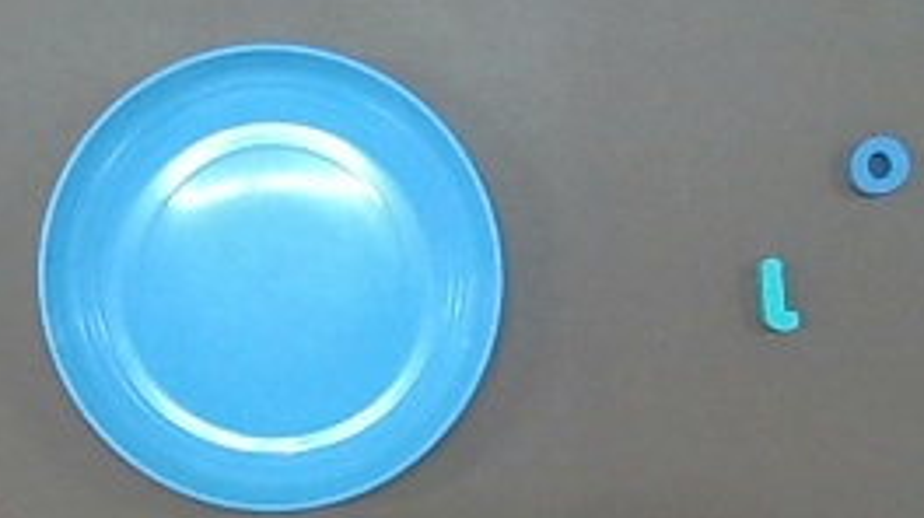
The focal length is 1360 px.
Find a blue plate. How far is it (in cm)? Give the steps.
Location: (274, 246)
Opposite edges: (40, 278), (502, 278)
Span in pixels = 502 - 40 = 462 px
Actual span ≈ 19.7 cm
Depth = focal length · actual span / span in pixels = 1360 · 19.7 / 462 = 58.0 cm
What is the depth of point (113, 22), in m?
0.586
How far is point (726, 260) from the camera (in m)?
0.597
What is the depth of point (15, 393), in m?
0.610
